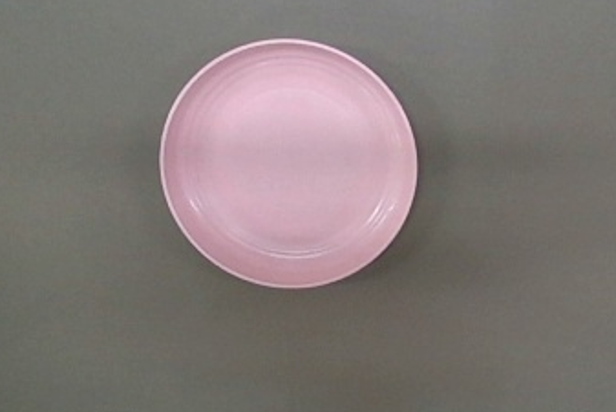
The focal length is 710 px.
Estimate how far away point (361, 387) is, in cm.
62.0
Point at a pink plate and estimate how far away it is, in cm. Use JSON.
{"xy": [287, 147], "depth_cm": 56.8}
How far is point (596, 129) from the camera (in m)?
0.570
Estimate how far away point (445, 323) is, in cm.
60.7
